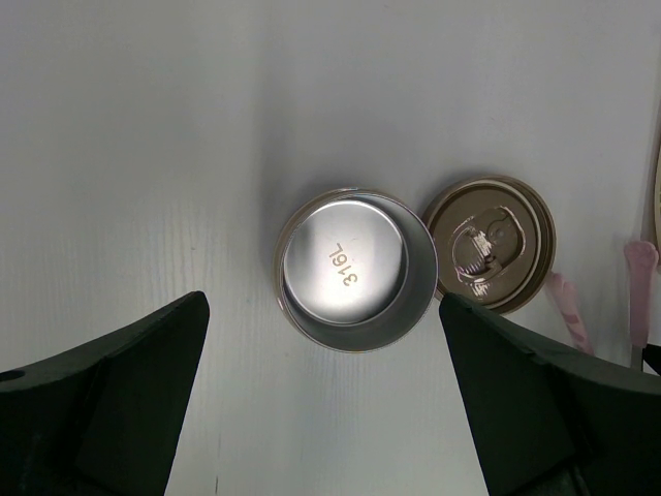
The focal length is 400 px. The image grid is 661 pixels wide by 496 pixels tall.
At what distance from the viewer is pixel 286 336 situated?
31.9 cm

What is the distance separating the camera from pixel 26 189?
0.277 metres

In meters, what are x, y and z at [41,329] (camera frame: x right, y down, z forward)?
(-0.211, 0.056, 0.289)

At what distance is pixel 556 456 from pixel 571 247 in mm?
327

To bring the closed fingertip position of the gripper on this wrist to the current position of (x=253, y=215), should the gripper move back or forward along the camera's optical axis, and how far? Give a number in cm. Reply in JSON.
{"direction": "forward", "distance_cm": 15.5}

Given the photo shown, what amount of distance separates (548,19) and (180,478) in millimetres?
475

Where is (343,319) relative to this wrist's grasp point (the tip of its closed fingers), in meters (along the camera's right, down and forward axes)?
(0.011, 0.034, 0.169)

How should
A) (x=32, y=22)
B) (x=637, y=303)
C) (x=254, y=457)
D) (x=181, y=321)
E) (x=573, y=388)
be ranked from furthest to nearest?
(x=637, y=303) → (x=254, y=457) → (x=32, y=22) → (x=181, y=321) → (x=573, y=388)

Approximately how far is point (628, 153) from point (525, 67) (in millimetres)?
124

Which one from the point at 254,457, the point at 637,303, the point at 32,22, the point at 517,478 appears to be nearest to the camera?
the point at 517,478

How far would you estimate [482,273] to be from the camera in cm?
33.3

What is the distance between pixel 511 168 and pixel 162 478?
12.84 inches

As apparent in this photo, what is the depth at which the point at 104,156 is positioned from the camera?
283mm

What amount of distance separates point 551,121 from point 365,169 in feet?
0.544

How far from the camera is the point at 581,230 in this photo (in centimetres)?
35.2

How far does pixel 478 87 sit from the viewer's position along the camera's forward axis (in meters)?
0.321

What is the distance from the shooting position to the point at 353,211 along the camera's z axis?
0.310 m

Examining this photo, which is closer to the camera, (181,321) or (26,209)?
(181,321)

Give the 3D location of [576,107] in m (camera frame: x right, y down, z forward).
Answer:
(0.207, -0.122, 0.337)

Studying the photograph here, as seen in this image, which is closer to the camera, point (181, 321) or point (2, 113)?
point (181, 321)

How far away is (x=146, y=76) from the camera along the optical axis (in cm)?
28.1

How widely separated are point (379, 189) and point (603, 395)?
26.5cm

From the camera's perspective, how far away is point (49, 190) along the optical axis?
27.9cm

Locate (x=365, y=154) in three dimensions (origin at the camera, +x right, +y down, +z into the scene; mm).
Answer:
(26, -75, 312)

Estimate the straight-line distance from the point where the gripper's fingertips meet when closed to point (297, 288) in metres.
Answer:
0.165

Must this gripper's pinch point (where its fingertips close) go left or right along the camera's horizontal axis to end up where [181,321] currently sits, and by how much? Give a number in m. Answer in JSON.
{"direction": "left", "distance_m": 0.044}
